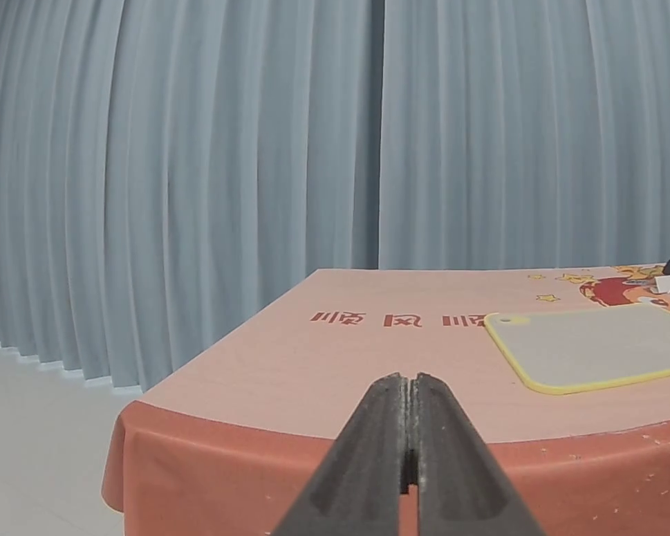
So how far away from us is pixel <289, 1> in this picture? No need to be exact.
Answer: About 1.16 m.
Camera distance of pixel <224, 146>? No need to be exact.
Answer: Roughly 1.33 m from the viewpoint.
Which of pixel <88, 39> and pixel <593, 10> is at the front, depth-wise?
Answer: The nearer one is pixel <593, 10>.
Is it more than 2 m from the camera to pixel <219, 86>? (yes/no)
Answer: no
Pixel <593, 10> is how far from pixel <289, 1>? No need to be exact.
Answer: Roughly 1.19 m.
